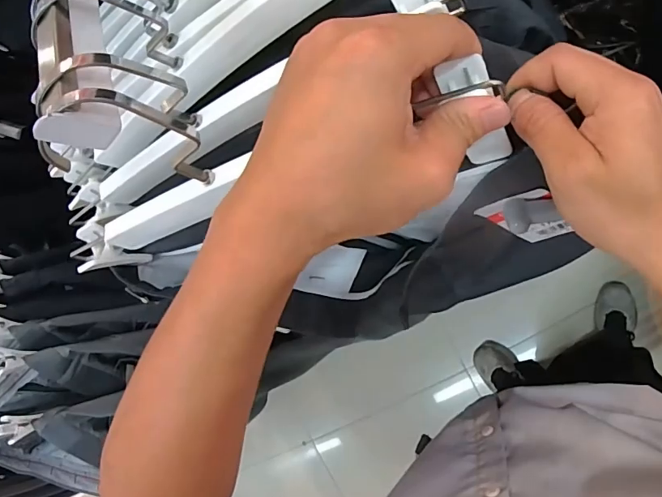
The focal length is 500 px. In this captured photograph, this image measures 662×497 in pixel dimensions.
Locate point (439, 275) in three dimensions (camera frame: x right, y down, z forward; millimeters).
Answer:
(109, 27, 493)

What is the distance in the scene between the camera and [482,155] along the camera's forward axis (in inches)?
9.50

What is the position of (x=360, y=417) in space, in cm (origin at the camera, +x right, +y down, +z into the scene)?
(8.6, 55.6, 158.7)

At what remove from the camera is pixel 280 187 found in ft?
0.585

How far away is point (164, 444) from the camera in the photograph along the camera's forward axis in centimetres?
20.5

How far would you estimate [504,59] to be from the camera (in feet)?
0.797

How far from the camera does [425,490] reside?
31.9 centimetres

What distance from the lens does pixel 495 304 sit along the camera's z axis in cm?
133.1

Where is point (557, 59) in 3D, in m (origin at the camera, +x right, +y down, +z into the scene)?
(0.095, -0.084, 0.190)

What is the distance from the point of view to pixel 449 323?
1325mm

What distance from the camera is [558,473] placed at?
0.961 ft

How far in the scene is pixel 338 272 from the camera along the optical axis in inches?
16.61
